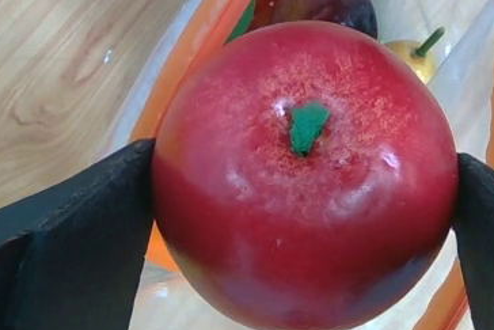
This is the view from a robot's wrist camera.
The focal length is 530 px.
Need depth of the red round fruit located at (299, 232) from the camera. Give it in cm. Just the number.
10.4
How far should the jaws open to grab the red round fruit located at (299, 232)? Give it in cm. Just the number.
7.0
